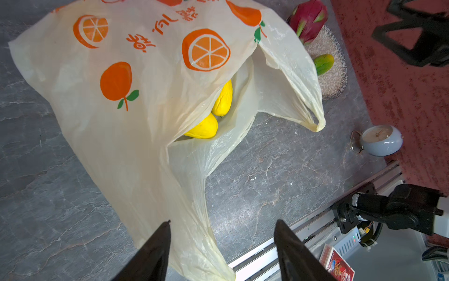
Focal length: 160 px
[request] Compared with panning right, does panning the camera left carry less or more chance of the plastic bag near (x=111, y=57) blocking the middle of the view?
[reply] more
[request] If the plastic bag near (x=111, y=57) were nudged away from the picture's centre line, which way would it travel, left or right?
[reply] left
